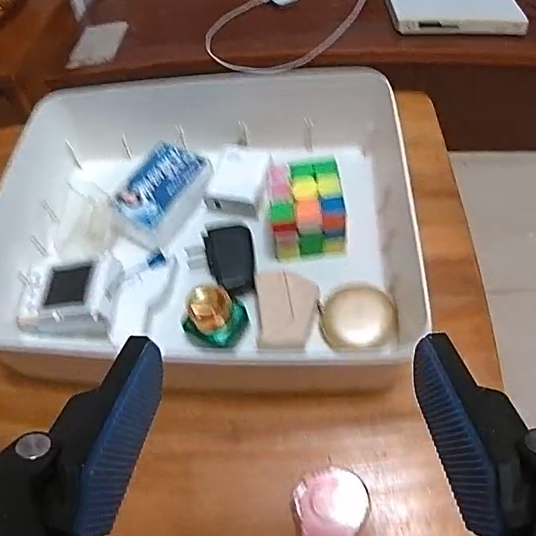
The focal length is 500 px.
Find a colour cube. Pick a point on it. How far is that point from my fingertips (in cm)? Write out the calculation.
Where the fingertips would meet: pixel (293, 353), depth ≈ 12.9 cm
Colour cube: pixel (306, 199), depth ≈ 35.2 cm
Forward = object depth − fingertip depth = 35.2 − 12.9 = 22.3 cm
Right of the fingertips ≈ 1.1 cm
Down from the fingertips ≈ -4.7 cm
Straight-line distance = √(forward² + right² + down²) = √(22.3² + 1.1² + (-4.7)²) = 22.8 cm
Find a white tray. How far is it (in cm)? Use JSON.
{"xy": [343, 115], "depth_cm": 41.8}
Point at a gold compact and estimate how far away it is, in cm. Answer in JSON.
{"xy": [356, 320], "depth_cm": 33.2}
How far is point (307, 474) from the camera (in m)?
0.29
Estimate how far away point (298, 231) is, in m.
0.35
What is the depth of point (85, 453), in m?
0.07
